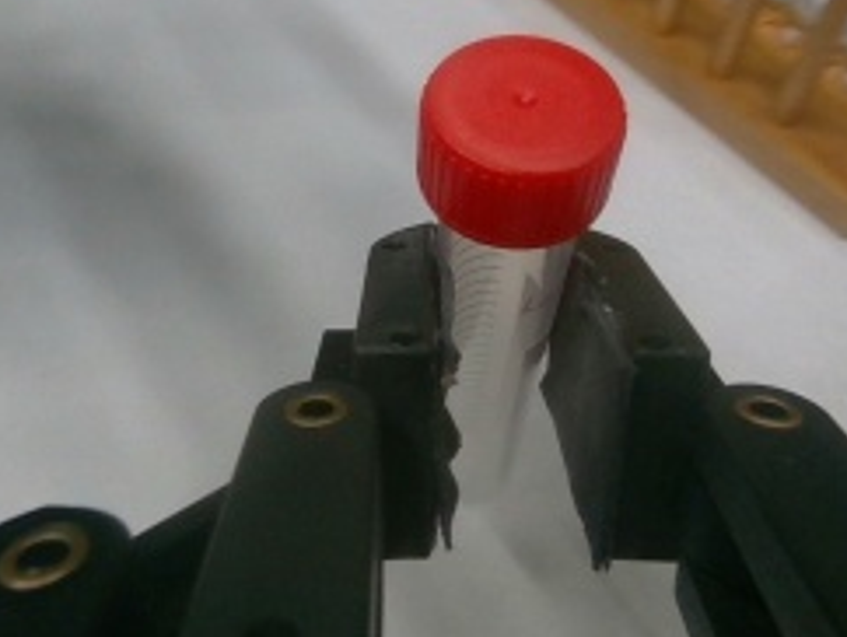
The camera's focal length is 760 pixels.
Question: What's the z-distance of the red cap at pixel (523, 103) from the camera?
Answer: 6.2 cm.

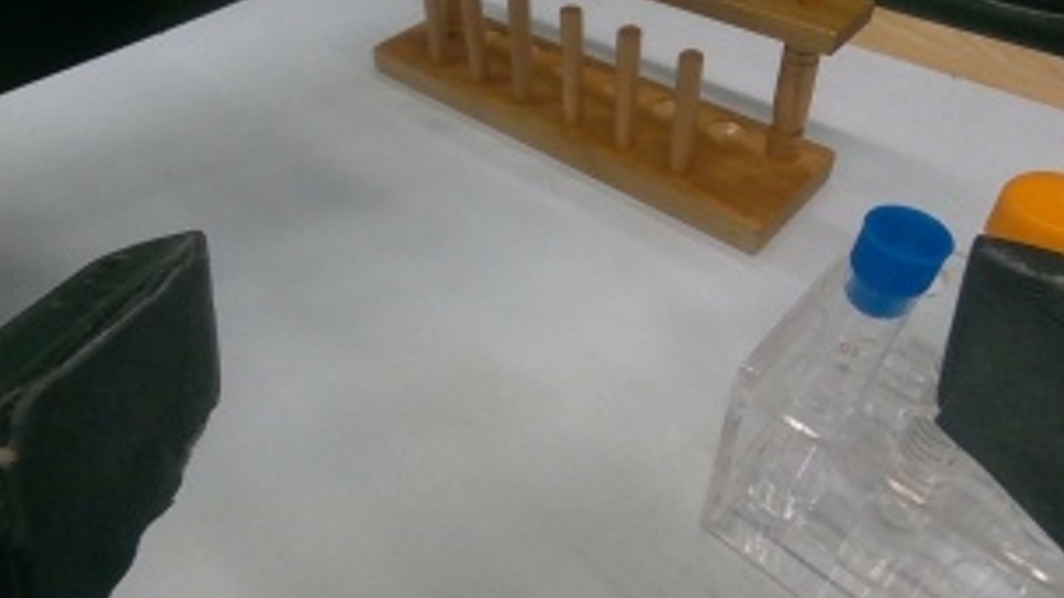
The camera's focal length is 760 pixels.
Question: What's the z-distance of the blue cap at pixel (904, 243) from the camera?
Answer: 14.5 cm.

